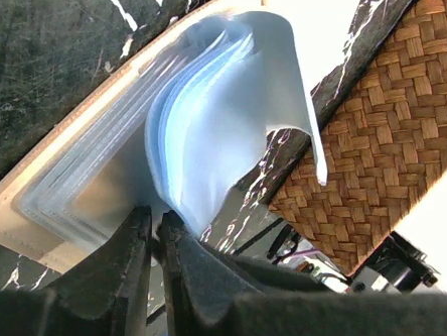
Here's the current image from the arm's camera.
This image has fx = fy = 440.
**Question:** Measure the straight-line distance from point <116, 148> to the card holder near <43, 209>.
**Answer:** approx 2.7cm

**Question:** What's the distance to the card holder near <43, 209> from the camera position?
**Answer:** I'd estimate 11.7cm.

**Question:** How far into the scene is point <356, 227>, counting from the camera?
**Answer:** The depth is 31.6cm.

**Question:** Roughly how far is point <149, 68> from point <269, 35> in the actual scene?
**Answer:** Looks like 4.1cm.

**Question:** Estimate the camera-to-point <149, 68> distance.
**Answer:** Around 11.6cm.

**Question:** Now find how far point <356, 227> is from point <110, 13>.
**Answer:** Around 26.0cm.

